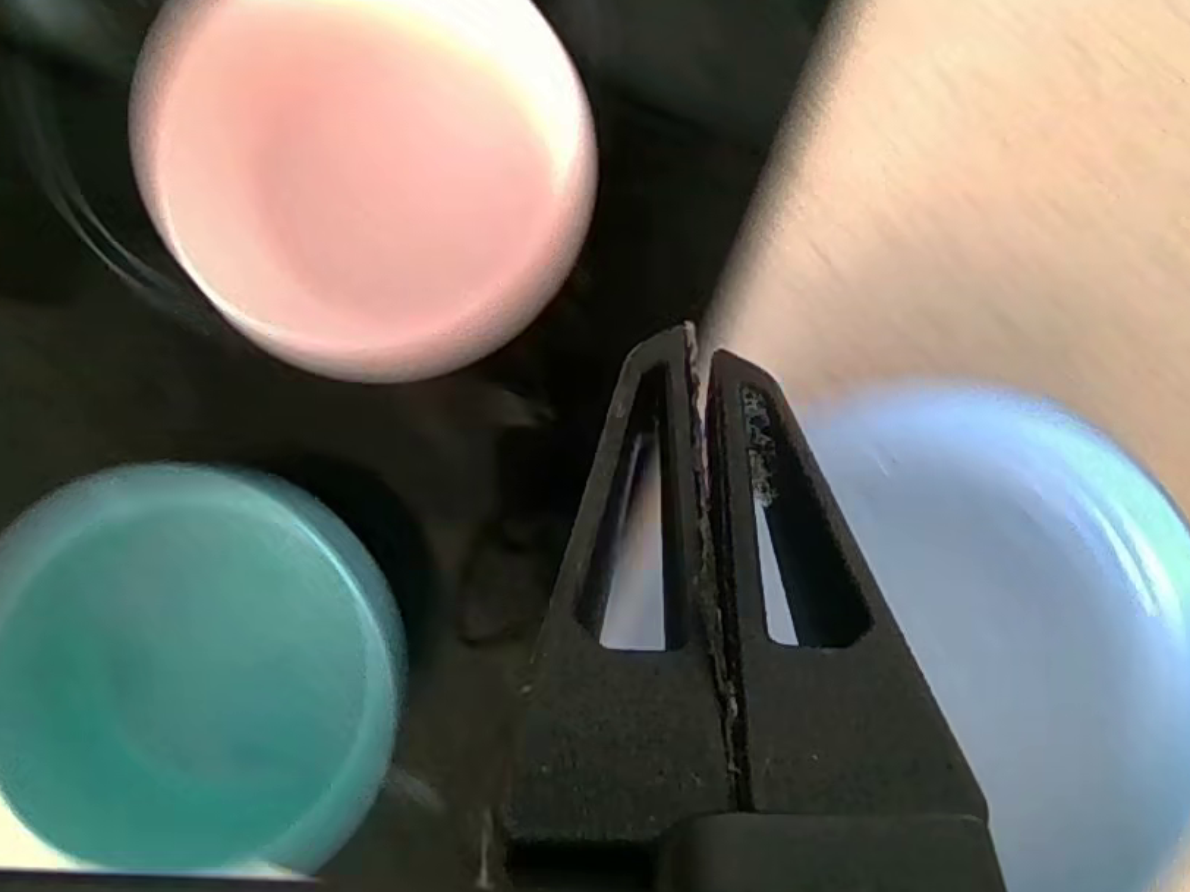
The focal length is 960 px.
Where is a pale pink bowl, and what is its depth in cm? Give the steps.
Pixel: (365, 139)
Edge pixels: (195, 279), (535, 7)
Size in pixels = √((535 - 195)² + (279 - 7)²) = 435 px
True size ≈ 12.7 cm
Depth = focal length × true size / size in pixels = 960 × 12.7 / 435 = 28.0 cm
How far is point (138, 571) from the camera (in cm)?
28.6
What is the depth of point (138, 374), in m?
0.307
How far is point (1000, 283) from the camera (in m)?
0.326
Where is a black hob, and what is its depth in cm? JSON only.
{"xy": [6, 355], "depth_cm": 30.4}
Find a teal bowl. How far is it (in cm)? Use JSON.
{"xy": [176, 640], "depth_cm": 29.3}
